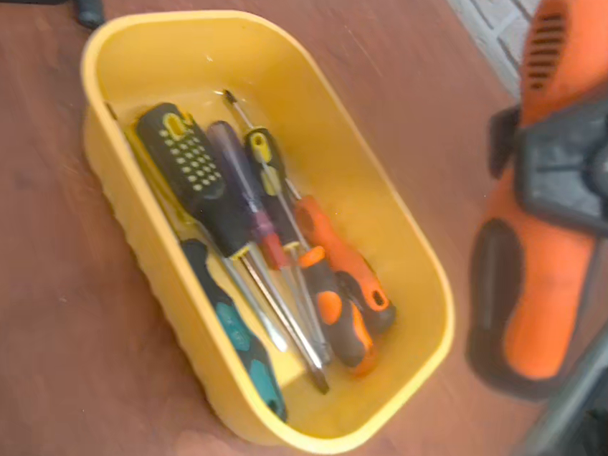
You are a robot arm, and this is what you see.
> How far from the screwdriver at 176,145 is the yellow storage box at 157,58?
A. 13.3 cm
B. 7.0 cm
B
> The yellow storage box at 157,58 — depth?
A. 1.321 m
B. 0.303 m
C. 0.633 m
B
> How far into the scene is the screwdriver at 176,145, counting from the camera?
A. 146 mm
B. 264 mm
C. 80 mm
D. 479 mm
B
